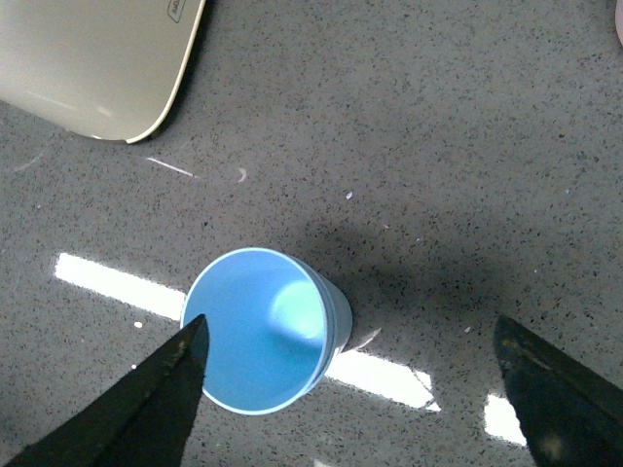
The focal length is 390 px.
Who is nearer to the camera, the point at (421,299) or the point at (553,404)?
point at (553,404)
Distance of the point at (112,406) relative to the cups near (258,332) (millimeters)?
182
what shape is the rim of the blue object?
Round, like a circle
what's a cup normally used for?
It's normally used for holding drinks.
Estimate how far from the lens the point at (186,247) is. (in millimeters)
309
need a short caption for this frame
A light blue cup sits on a speckled grey surface between two dark gripper fingers.
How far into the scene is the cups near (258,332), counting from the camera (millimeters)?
246
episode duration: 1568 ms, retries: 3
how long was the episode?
The episode lasted 1568 ms.
